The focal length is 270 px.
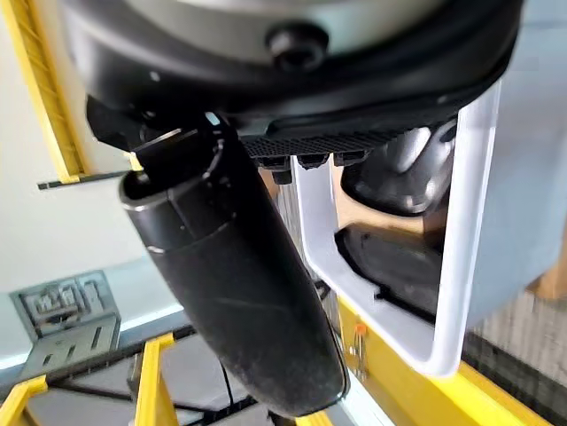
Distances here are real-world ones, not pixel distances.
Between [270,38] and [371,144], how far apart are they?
0.153ft

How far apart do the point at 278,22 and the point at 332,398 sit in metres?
0.105

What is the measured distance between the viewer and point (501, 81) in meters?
0.252

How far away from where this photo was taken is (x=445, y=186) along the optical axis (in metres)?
0.347

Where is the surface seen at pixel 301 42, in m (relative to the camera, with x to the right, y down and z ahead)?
(0.004, -0.032, 0.046)

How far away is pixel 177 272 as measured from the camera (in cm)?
6.1

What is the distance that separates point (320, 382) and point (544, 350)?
854 millimetres

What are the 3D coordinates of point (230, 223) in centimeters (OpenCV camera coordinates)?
(-1.1, 0.0, 6.0)

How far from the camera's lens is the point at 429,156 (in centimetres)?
35.8

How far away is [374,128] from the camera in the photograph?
0.231 ft

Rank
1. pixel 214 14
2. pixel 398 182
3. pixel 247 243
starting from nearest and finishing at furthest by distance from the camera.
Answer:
1. pixel 214 14
2. pixel 247 243
3. pixel 398 182

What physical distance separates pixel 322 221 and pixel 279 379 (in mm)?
599

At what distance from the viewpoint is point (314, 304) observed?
0.080m

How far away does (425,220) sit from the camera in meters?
0.415

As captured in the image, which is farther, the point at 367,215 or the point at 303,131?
the point at 367,215

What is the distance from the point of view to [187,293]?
6.5 centimetres

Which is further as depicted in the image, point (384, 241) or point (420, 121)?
point (384, 241)

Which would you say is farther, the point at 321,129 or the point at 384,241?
the point at 384,241

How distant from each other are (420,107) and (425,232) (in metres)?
0.408

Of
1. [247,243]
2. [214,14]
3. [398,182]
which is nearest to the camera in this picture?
[214,14]

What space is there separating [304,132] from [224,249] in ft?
0.119

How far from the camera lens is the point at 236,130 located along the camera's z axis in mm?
66

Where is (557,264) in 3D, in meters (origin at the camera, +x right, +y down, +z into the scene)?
(0.465, 0.069, 0.436)
